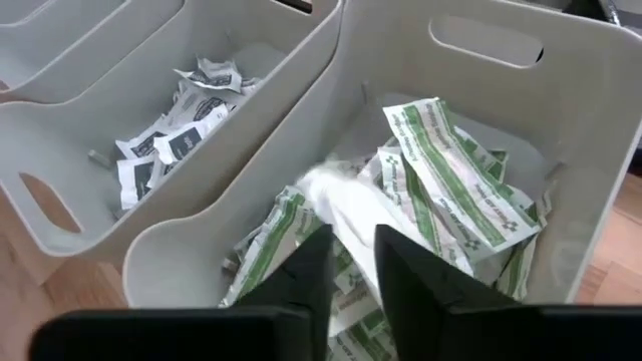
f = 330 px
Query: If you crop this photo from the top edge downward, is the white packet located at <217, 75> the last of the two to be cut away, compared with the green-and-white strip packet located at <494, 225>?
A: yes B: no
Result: B
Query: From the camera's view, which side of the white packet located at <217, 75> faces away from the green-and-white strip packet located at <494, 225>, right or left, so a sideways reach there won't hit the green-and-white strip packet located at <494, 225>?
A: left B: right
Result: A
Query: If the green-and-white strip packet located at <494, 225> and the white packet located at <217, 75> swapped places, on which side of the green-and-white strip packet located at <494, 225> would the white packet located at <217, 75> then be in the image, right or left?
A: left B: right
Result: B
